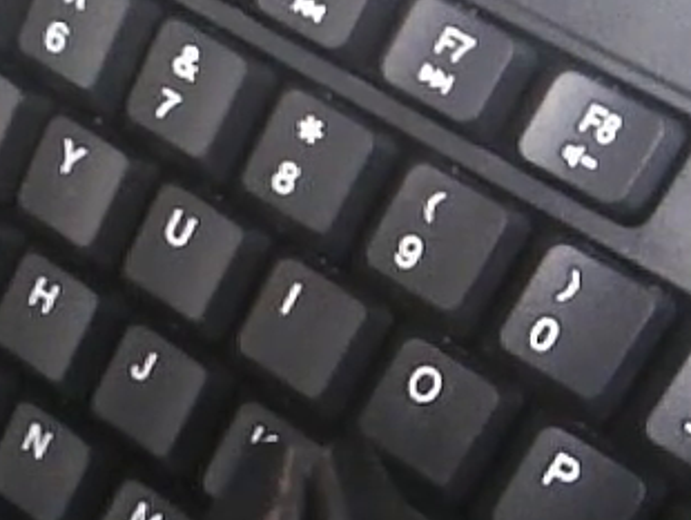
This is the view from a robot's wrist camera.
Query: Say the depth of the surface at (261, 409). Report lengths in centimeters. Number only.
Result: 14.3
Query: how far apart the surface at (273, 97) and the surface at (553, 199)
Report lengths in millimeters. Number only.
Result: 38
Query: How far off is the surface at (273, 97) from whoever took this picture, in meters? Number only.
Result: 0.142
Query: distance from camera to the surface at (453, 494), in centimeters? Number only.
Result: 13.6
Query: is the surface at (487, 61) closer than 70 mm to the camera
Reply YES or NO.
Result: NO
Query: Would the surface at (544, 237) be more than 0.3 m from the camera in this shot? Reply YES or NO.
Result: NO
